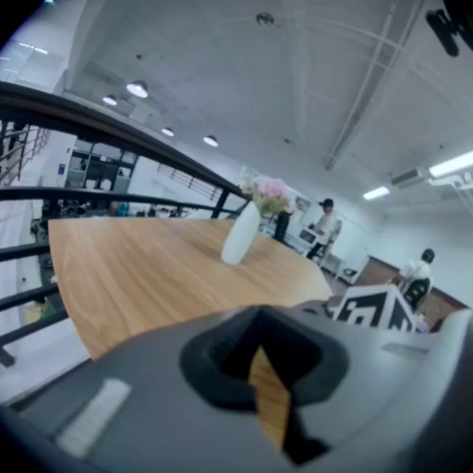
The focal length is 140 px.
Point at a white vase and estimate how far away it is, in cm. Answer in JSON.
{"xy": [245, 227], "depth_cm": 40.0}
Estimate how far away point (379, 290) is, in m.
0.102
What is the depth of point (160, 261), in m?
0.267
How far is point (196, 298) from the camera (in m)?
0.234
